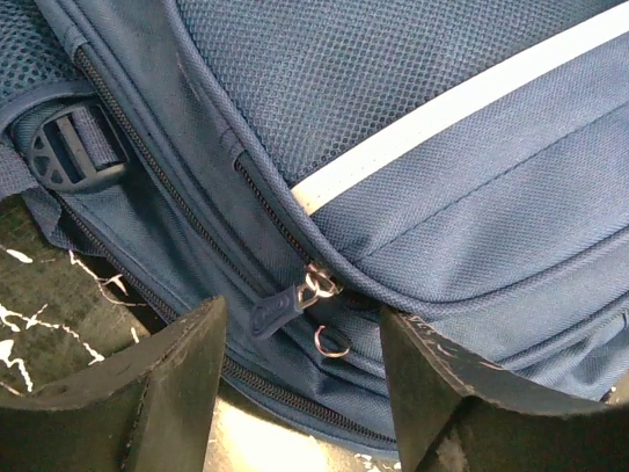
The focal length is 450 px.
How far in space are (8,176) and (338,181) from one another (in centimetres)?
13.0

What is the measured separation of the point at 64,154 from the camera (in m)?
0.173

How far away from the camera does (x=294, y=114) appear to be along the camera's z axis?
13.1cm

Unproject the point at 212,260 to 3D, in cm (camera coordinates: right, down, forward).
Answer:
(-3.9, 0.9, 17.0)

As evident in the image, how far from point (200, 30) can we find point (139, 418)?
0.111 metres

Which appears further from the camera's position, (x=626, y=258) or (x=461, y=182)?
(x=626, y=258)

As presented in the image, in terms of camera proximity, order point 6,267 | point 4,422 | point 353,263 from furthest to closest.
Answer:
point 6,267 > point 353,263 > point 4,422

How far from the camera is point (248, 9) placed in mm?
136

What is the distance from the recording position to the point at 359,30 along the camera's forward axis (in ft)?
0.452

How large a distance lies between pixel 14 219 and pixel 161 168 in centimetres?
8.6

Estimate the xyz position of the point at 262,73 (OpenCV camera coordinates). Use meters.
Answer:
(-0.015, -0.047, 0.132)

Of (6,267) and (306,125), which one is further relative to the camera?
(6,267)

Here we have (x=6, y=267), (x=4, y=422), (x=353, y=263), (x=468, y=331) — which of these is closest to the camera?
(x=4, y=422)

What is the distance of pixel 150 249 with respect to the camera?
0.604 ft

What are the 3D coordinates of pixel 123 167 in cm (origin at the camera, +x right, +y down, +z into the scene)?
(-7.5, -2.7, 17.6)

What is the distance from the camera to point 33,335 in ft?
0.606

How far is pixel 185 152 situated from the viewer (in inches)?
6.06

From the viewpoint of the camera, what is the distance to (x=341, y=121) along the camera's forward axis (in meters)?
0.131

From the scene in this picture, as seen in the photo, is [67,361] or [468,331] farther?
[67,361]

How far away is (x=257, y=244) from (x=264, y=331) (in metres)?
0.030

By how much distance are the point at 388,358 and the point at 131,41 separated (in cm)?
13.5

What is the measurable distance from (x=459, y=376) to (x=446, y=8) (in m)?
0.114

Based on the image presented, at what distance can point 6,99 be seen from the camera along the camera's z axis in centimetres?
16.8
